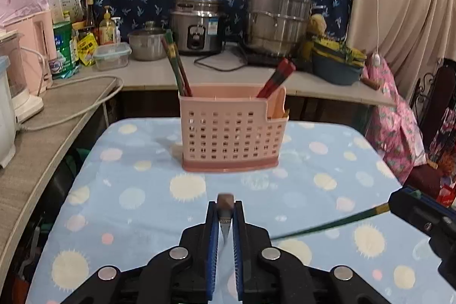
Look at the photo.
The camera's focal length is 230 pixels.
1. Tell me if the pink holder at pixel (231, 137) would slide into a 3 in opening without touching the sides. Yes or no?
no
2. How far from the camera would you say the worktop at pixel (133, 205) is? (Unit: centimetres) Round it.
That's 35 cm.
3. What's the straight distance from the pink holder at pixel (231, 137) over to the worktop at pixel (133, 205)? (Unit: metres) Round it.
Estimated: 0.20 m.
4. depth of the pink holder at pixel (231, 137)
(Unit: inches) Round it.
Estimated at 15 in.
